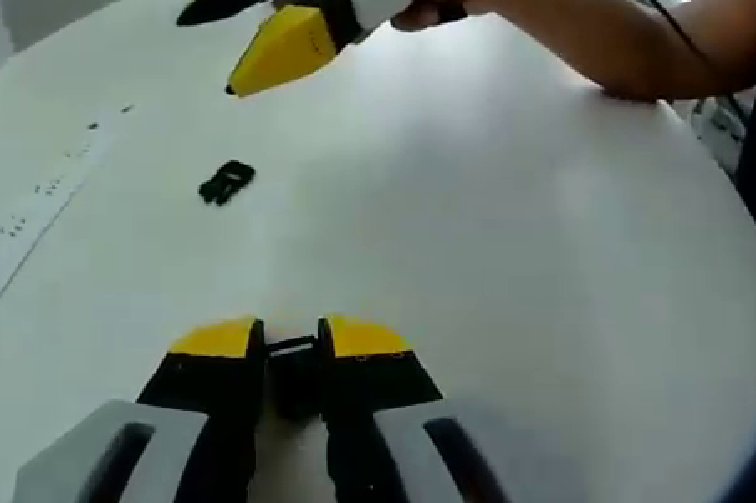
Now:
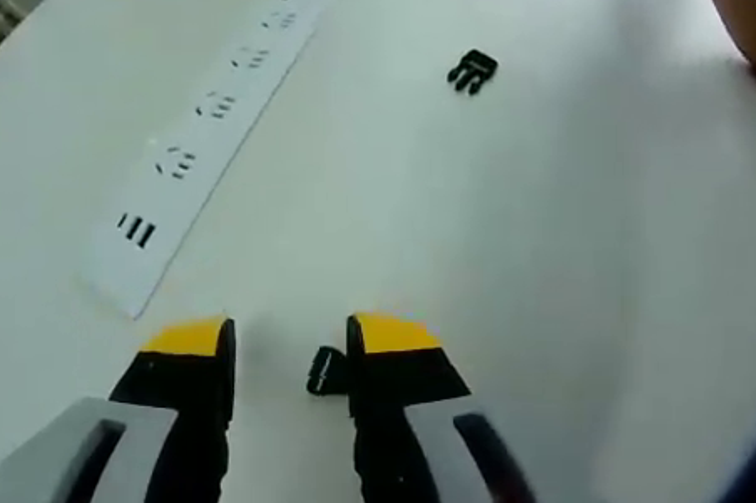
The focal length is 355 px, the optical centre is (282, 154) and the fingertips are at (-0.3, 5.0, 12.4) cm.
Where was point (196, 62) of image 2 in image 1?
[12, 189]
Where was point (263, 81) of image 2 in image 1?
[51, 205]
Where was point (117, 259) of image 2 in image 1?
out of view
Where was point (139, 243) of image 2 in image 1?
out of view
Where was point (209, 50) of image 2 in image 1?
[24, 178]
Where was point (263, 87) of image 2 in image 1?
[49, 211]
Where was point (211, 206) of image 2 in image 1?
out of view
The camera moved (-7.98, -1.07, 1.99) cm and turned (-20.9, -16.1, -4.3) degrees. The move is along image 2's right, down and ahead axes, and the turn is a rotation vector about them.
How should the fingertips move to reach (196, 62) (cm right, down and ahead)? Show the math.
Same point in image 1: (12, 189)
Lens distortion: too large to triangulate
Depth by eye ≈ 23.6 cm
Right of the camera ≈ -6.0 cm
Down from the camera ≈ -6.4 cm
Offset = (right, down, depth) − fingertips = (-6.0, -6.4, 23.6) − (-0.3, 5.0, 12.4) = (-5.7, -11.4, 11.2) cm
Is that point where the fingertips would close? no
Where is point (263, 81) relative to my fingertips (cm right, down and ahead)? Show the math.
Same point in image 1: (51, 205)
Lens distortion: too large to triangulate
Depth by eye ≈ 20.8 cm
Right of the camera = (x − centre x) × depth ÷ focal length = (263 − 282) × 20.8 ÷ 355 = -1.1 cm
Down from the camera = (y − centre y) × depth ÷ focal length = (81 − 154) × 20.8 ÷ 355 = -4.3 cm
Offset = (right, down, depth) − fingertips = (-1.1, -4.3, 20.8) − (-0.3, 5.0, 12.4) = (-0.8, -9.3, 8.4) cm
Is that point where the fingertips would close? no
